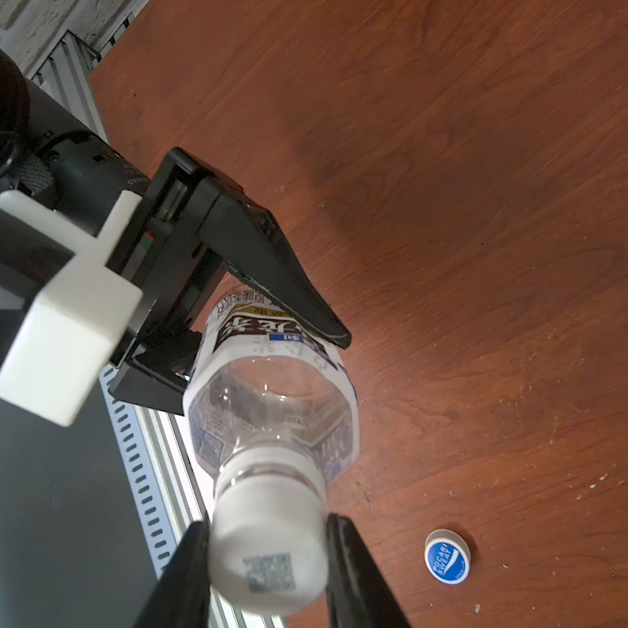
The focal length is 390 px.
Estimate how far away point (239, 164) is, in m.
0.420
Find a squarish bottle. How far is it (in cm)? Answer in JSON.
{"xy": [247, 450], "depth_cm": 11.4}
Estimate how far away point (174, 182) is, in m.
0.144
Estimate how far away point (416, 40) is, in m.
0.359
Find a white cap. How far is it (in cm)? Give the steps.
Pixel: (266, 546)
Opposite edges: (210, 531), (324, 531)
Size in pixels = 324 − 210 = 114 px
True size ≈ 2.7 cm
Distance = focal length × true size / size in pixels = 390 × 2.7 / 114 = 9.2 cm
